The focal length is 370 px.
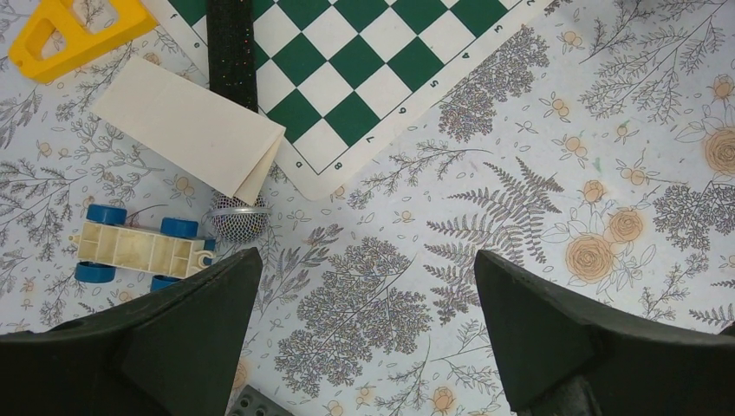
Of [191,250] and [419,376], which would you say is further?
[419,376]

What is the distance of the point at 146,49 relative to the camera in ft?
1.137

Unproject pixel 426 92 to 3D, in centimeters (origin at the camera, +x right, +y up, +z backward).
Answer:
(5.0, 10.6, -32.8)

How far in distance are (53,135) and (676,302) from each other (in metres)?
0.578

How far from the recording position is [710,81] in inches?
12.38

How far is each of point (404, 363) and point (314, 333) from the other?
3.25 inches

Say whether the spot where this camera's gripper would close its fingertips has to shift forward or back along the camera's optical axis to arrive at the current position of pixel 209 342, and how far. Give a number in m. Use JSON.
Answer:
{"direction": "back", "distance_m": 0.045}

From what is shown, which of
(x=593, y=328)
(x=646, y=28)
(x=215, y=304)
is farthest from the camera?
(x=646, y=28)

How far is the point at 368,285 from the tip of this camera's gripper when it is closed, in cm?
18.2

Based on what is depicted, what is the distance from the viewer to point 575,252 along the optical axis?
31.6 cm

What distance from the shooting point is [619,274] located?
0.313 m

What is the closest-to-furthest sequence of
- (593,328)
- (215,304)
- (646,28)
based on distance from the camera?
1. (593,328)
2. (215,304)
3. (646,28)

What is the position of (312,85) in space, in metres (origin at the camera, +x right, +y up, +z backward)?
(-0.051, 0.114, -0.335)

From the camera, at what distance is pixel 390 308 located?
0.324 meters

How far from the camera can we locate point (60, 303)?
342 mm

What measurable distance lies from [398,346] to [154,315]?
0.881 ft

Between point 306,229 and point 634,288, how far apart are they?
28.5 cm

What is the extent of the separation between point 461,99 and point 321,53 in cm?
13.2

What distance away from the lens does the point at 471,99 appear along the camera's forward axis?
1.070 feet

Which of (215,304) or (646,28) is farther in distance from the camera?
(646,28)

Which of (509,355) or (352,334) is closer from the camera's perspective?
(509,355)

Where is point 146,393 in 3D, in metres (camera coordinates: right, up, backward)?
(-0.046, -0.038, -0.076)

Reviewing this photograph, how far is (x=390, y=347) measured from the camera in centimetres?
32.2

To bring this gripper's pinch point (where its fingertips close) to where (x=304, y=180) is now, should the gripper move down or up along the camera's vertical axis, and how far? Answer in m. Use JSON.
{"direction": "up", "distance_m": 0.047}

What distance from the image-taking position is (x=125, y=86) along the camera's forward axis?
329 millimetres

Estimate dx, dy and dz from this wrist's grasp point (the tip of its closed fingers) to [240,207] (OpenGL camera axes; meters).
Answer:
(-0.096, 0.022, -0.135)

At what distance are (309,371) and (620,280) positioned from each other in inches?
10.92
